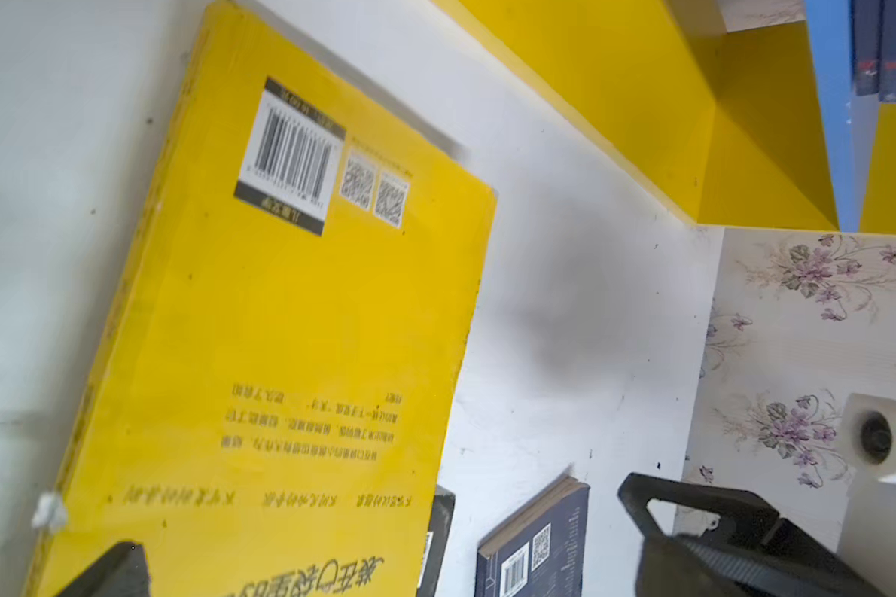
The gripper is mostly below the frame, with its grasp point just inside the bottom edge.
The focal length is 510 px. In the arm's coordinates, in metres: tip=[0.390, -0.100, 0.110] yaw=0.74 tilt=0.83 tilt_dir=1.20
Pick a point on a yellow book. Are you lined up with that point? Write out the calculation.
Yellow book: pixel (254, 455)
Going straight down, the gripper lands at: (197, 432)
Error right in the image ≈ 0.018 m
Error up in the image ≈ -0.012 m
Image right, in the arm's axes = (cos(yaw), sin(yaw)) = (cos(0.74), sin(0.74)) = (0.738, 0.674)
Image up, in the arm's axes = (-sin(yaw), cos(yaw)) = (-0.674, 0.738)
Move = error right · image right + error up · image up = 0.018 · (0.738, 0.674) + (-0.012) · (-0.674, 0.738) = (0.021, 0.003) m
New position = tip + move = (0.390, -0.100) + (0.021, 0.003) = (0.411, -0.097) m
Length of the move = √(0.021² + 0.003²) = 0.021 m
Lined up (within 0.02 m)? 0.021 ≥ 0.02, so no
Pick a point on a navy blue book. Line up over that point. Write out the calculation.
Navy blue book: pixel (531, 552)
Going straight down, the gripper lands at: (197, 432)
Error right in the image ≈ 0.238 m
Error up in the image ≈ -0.162 m
Image right, in the arm's axes = (cos(yaw), sin(yaw)) = (cos(0.74), sin(0.74)) = (0.738, 0.674)
Image up, in the arm's axes = (-sin(yaw), cos(yaw)) = (-0.674, 0.738)
Move = error right · image right + error up · image up = 0.238 · (0.738, 0.674) + (-0.162) · (-0.674, 0.738) = (0.285, 0.041) m
New position = tip + move = (0.390, -0.100) + (0.285, 0.041) = (0.675, -0.059) m
Length of the move = √(0.285² + 0.041²) = 0.288 m
Lined up to begin with (within 0.02 m)? 0.288 ≥ 0.02, so no
